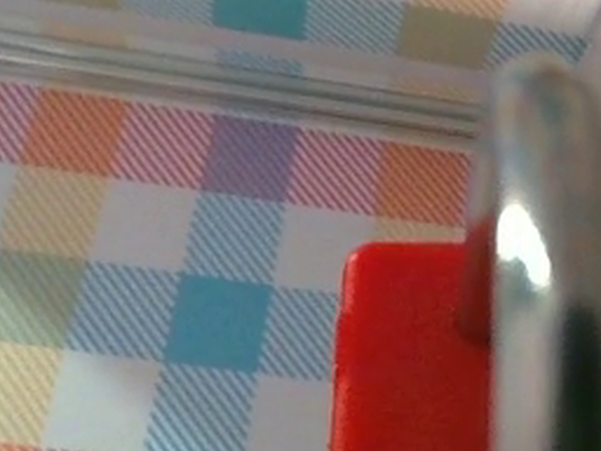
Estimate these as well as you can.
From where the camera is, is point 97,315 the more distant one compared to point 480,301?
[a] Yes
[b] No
[a] Yes

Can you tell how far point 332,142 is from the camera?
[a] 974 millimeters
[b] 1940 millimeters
[a] 974 millimeters

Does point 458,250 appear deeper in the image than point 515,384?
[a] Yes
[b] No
[a] Yes

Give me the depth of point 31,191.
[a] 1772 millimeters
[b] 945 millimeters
[b] 945 millimeters

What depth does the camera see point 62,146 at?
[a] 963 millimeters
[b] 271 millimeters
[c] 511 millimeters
[a] 963 millimeters

